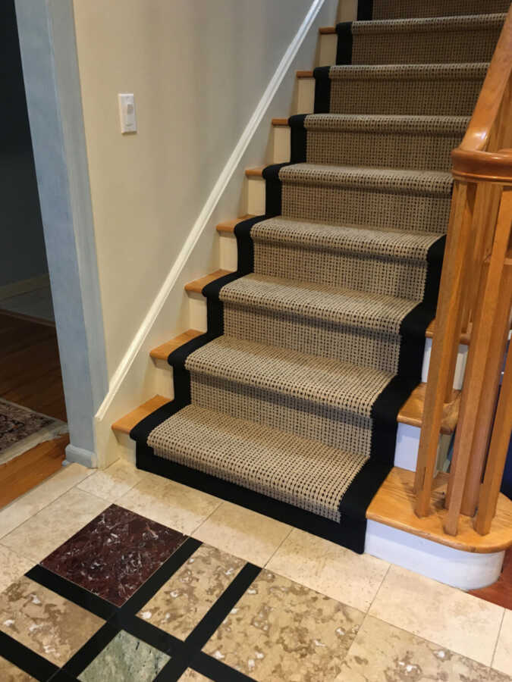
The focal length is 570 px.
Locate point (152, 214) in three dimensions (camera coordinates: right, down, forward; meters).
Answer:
(-0.37, -0.45, 2.04)

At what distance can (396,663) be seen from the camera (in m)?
1.36

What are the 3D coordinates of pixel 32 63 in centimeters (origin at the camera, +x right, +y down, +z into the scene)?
(-62, -77, 159)

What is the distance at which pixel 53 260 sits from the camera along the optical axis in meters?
1.83

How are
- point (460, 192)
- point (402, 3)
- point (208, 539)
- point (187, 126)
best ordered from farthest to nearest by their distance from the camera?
point (402, 3)
point (187, 126)
point (208, 539)
point (460, 192)

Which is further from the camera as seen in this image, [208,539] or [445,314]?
[208,539]

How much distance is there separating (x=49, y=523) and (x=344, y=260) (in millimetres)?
1354

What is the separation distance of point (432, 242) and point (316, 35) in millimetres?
1460

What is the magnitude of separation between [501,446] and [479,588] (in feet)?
1.43

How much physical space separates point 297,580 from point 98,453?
844 millimetres

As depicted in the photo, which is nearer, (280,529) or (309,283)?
(280,529)

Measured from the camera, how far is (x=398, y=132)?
2.32 metres

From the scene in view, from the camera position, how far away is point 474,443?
1497mm

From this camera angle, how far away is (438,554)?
1.57m

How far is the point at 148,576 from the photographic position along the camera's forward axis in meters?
1.61

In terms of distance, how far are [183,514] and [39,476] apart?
573mm

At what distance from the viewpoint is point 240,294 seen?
2.14m

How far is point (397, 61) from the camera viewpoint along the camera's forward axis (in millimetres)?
2705

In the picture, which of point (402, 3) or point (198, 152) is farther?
point (402, 3)

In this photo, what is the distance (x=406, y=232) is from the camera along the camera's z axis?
220 centimetres

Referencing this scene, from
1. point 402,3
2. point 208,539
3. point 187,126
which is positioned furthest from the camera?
point 402,3

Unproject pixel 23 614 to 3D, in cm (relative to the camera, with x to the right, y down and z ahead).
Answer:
(-60, 71, 149)

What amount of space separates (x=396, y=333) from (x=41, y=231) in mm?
3091
